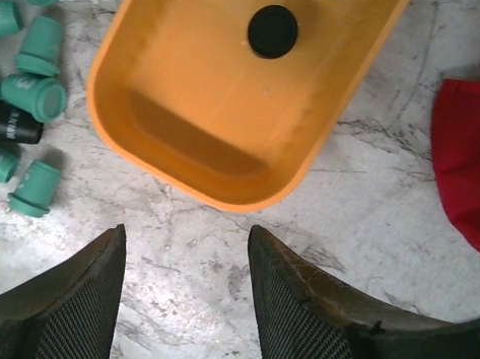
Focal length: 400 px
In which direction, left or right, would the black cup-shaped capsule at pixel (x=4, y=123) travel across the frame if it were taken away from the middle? left
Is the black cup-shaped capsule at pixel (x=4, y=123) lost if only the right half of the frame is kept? yes
